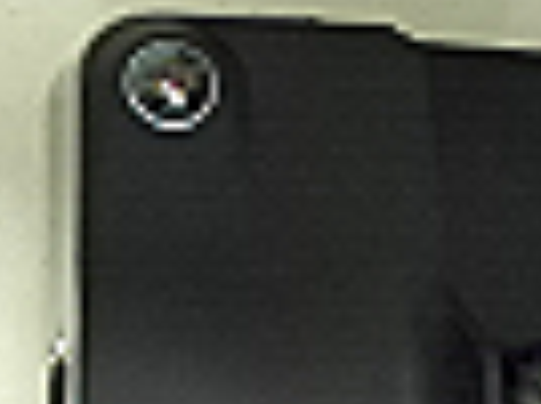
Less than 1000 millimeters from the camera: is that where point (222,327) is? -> Yes.
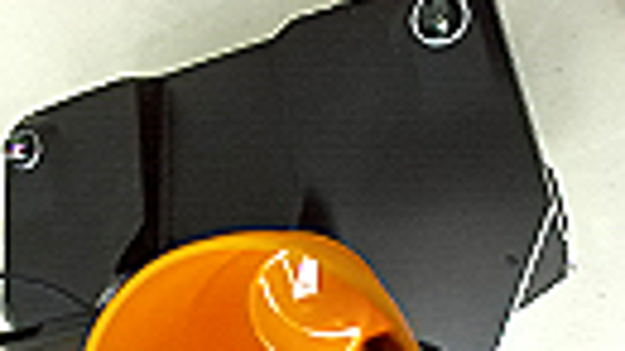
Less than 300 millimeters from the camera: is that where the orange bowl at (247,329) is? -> Yes.
